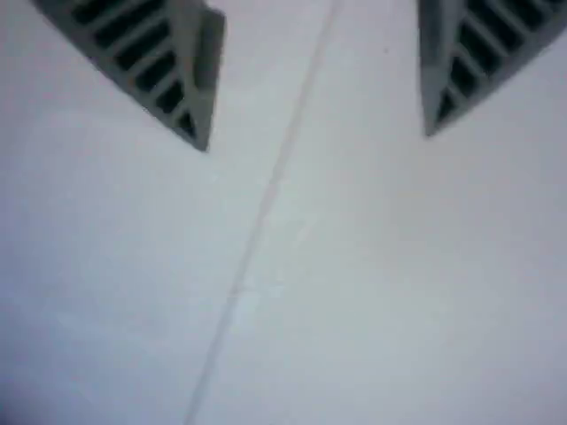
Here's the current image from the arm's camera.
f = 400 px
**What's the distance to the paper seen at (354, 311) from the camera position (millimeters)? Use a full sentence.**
From the viewpoint of this photo, the paper seen at (354, 311) is 202 millimeters away.

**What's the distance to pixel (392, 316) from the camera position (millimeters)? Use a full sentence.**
From the viewpoint of this photo, pixel (392, 316) is 201 millimeters away.

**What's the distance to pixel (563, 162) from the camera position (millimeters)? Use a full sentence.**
From the viewpoint of this photo, pixel (563, 162) is 219 millimeters away.

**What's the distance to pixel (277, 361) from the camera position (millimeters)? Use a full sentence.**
From the viewpoint of this photo, pixel (277, 361) is 196 millimeters away.

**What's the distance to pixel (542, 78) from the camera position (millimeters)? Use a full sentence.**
From the viewpoint of this photo, pixel (542, 78) is 228 millimeters away.

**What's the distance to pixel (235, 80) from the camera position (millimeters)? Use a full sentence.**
From the viewpoint of this photo, pixel (235, 80) is 224 millimeters away.

